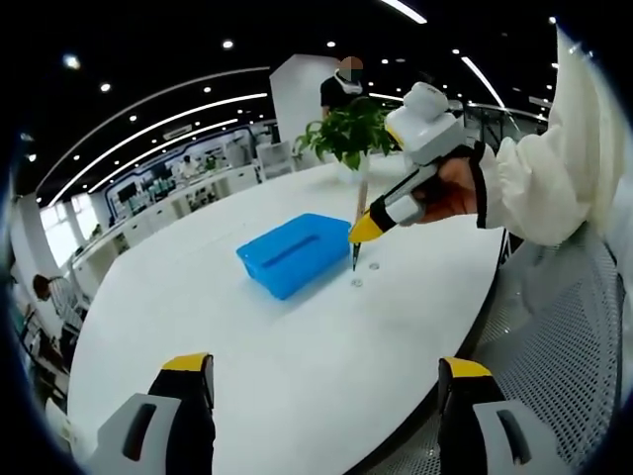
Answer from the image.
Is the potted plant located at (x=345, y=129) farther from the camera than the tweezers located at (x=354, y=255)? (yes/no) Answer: Yes.
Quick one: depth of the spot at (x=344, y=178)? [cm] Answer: About 78.7 cm.
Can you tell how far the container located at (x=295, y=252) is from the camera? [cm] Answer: About 38.5 cm.
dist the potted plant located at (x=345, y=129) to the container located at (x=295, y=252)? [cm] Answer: About 47.6 cm.
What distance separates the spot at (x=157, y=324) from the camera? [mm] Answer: About 268 mm.
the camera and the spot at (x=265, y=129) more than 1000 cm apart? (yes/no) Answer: No.
